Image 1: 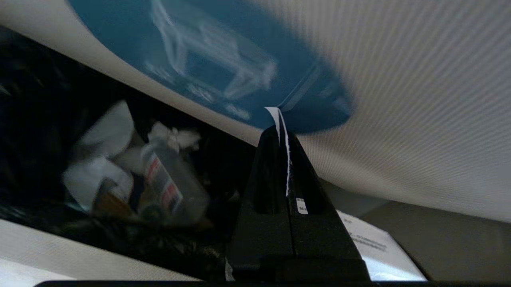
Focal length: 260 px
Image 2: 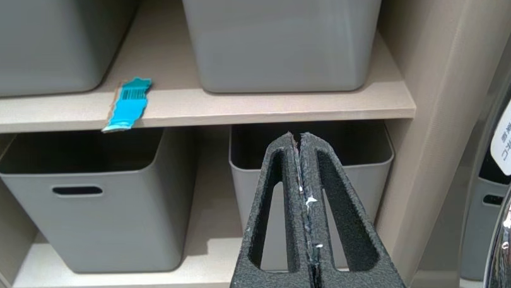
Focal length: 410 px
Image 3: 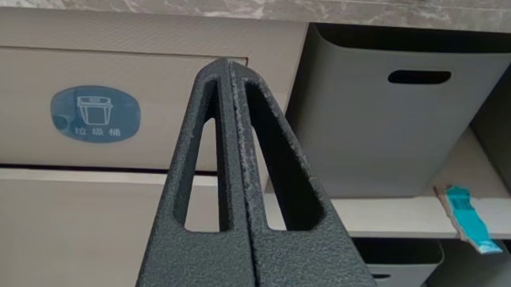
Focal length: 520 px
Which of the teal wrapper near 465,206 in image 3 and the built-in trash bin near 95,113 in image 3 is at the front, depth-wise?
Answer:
the built-in trash bin
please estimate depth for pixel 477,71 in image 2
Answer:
around 43.4 cm
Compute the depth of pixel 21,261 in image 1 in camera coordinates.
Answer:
around 12.1 cm
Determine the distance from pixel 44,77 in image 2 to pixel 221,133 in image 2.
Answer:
around 55.7 cm
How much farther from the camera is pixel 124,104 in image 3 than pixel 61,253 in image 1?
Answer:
44.2 cm
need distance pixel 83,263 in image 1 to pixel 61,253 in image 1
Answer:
around 1.1 cm
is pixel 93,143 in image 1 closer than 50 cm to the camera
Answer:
yes
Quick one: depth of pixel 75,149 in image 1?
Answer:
around 32.6 cm
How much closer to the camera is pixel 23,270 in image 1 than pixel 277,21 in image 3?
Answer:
37.8 cm
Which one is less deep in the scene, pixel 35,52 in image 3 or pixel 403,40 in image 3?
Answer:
pixel 35,52 in image 3
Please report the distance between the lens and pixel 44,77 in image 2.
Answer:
around 56.9 cm
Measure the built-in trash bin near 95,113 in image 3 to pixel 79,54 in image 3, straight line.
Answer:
around 9.4 cm
